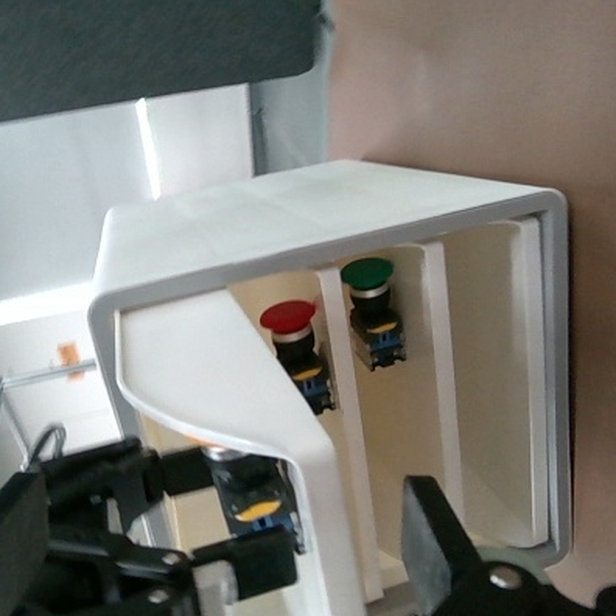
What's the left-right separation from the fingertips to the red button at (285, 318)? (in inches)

Right by 1.0 in.

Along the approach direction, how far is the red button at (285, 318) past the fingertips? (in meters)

0.240 m.

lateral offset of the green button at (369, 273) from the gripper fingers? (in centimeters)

Right by 8.7 cm.

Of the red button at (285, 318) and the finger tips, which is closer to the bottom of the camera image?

The finger tips.

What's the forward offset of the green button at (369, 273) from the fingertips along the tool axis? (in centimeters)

27.3 cm.

